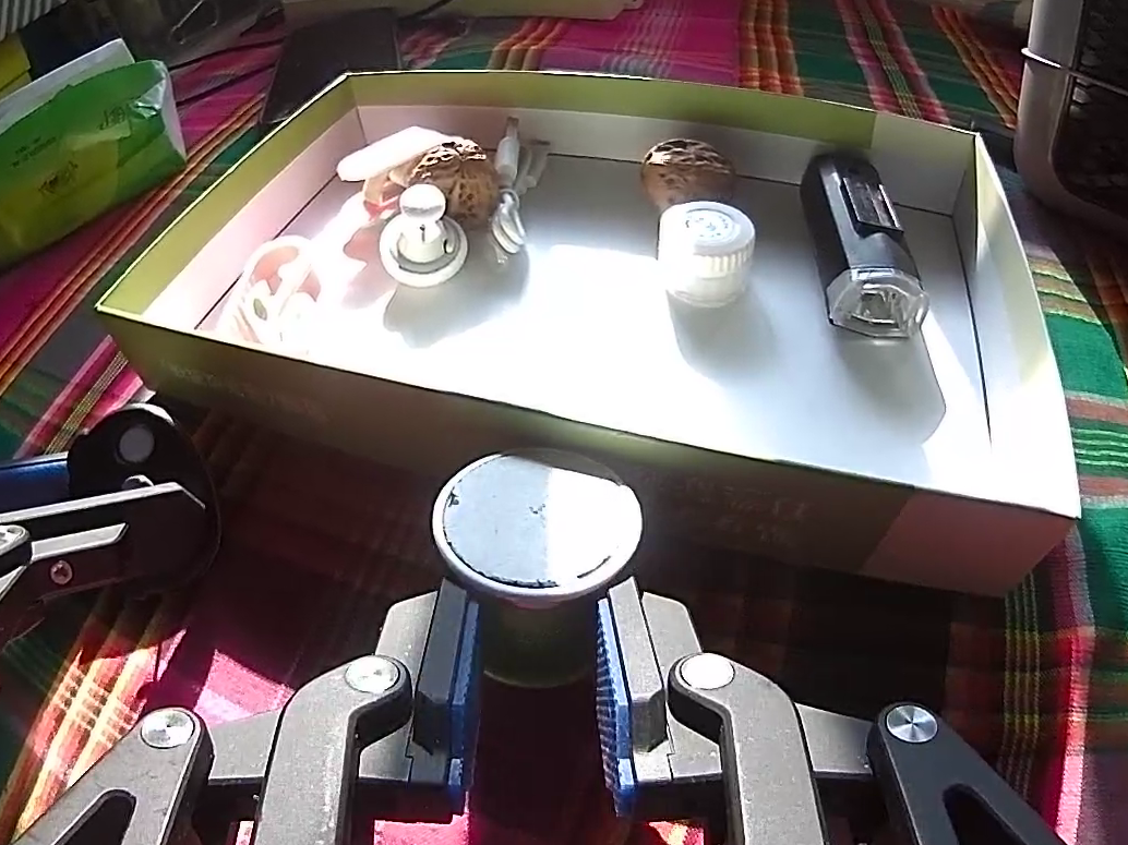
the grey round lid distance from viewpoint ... 4.2 in
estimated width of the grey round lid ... 1.3 in
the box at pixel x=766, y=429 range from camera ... 6.1 in
